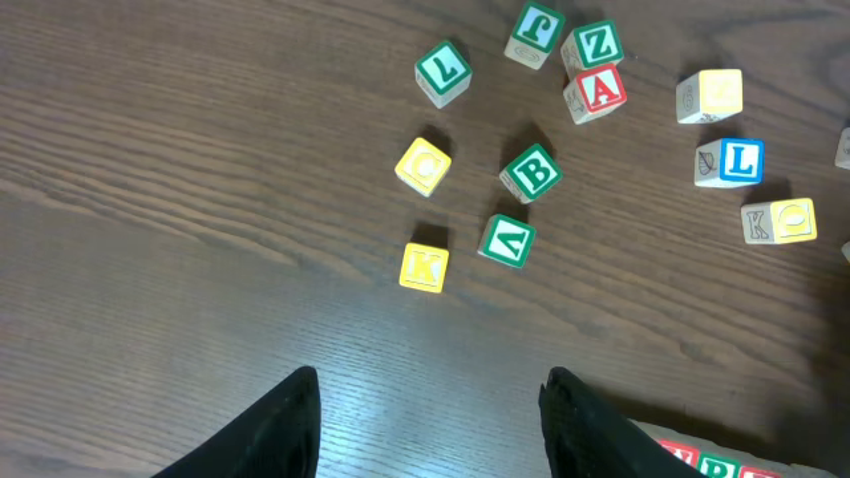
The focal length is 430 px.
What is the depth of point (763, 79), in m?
0.330
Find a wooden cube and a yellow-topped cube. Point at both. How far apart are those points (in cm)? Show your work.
Wooden cube: pixel (533, 40), depth: about 30.1 cm
Yellow-topped cube: pixel (426, 259), depth: about 30.0 cm
Difference across the image: about 17.0 cm
Depth difference = 30.1 - 30.0 = 0.1 cm
Distance = sqrt(difference across the image^2 + depth difference^2) = sqrt(17.0^2 + 0.1^2) = 17.0 cm
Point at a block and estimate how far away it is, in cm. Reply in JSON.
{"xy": [709, 93], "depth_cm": 30.0}
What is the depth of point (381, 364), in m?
0.330
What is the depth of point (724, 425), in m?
0.329
